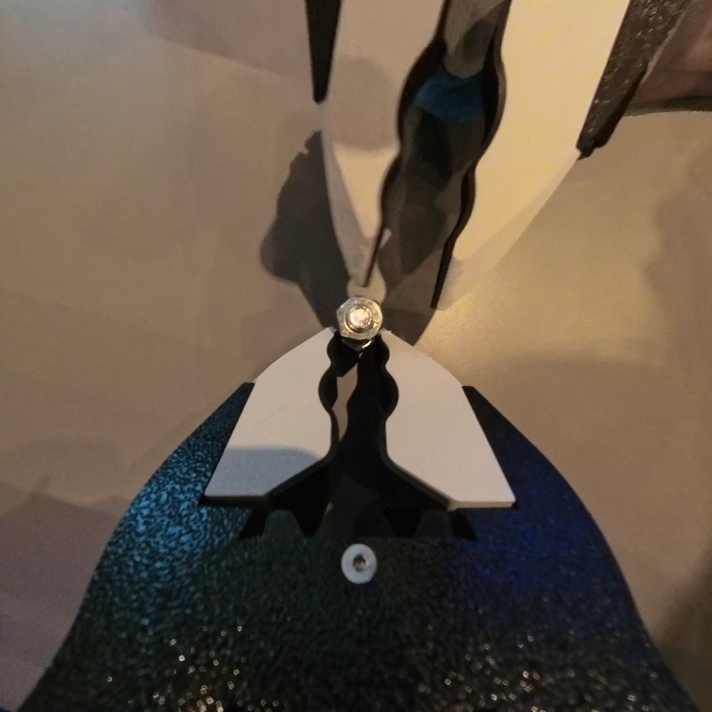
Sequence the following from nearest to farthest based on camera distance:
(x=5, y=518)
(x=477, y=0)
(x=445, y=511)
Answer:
(x=445, y=511) < (x=477, y=0) < (x=5, y=518)

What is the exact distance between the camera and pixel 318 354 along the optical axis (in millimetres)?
110

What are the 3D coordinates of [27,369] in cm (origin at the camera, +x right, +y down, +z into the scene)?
(-15.8, 0.7, 14.4)

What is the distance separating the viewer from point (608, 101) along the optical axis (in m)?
0.075

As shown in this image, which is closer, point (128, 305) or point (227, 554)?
point (227, 554)

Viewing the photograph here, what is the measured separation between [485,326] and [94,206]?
210 mm

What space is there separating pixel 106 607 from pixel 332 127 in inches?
4.72

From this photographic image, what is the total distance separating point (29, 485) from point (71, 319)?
0.079 meters

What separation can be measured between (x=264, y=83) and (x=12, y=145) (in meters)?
0.137

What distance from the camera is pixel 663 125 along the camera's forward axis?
0.164m

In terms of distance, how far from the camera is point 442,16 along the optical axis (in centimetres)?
7.7

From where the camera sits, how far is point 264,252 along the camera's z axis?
153 mm

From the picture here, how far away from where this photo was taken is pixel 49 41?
166 millimetres

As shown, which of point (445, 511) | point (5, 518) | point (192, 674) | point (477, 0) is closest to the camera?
point (192, 674)

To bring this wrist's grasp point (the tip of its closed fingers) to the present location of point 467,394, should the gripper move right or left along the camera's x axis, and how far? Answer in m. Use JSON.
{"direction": "right", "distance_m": 0.034}

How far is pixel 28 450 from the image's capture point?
13.9cm

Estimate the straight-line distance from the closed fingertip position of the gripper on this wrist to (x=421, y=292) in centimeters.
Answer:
4.1

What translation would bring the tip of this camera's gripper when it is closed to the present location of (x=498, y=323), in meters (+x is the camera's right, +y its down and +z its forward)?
(0.071, -0.007, 0.006)

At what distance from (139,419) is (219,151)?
0.471 feet

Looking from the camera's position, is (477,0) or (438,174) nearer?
(477,0)

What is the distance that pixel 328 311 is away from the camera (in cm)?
15.0

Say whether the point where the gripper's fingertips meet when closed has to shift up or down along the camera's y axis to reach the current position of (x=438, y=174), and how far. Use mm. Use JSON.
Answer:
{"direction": "up", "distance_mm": 88}

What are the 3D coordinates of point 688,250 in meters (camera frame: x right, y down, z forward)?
(0.173, -0.055, 0.155)

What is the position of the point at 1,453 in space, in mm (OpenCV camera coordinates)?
(-164, 45, 138)

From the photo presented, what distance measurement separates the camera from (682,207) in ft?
0.520

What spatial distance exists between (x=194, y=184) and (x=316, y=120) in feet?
0.245

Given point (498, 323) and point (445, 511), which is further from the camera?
point (498, 323)
